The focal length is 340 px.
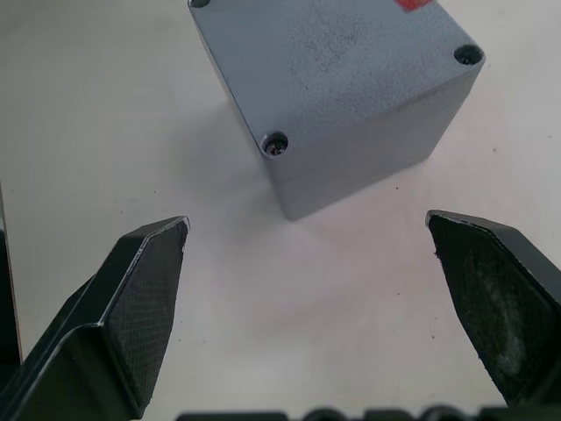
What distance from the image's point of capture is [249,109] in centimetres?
10.5

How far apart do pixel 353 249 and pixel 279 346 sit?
50 mm

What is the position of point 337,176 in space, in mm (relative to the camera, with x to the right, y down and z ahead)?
(22, -12, 129)

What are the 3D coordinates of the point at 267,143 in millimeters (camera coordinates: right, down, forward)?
(-3, -19, 101)

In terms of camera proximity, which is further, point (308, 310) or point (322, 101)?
point (308, 310)

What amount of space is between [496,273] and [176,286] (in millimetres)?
75

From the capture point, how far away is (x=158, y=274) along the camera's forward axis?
0.078m

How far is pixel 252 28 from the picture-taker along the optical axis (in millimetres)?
115

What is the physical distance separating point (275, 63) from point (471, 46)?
5.9cm

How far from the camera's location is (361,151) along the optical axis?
117 mm

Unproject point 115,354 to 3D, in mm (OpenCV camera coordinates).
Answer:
(-29, 26, 60)

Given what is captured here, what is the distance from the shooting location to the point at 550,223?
5.43 inches

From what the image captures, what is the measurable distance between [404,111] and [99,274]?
92 mm

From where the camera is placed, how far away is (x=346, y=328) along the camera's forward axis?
137 mm

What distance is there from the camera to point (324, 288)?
14.4 cm

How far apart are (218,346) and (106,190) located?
0.097m

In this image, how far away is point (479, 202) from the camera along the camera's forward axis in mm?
146

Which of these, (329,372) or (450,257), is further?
(329,372)

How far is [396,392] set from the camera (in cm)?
12.7

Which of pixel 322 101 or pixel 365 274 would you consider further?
pixel 365 274

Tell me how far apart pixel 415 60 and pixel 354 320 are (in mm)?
97
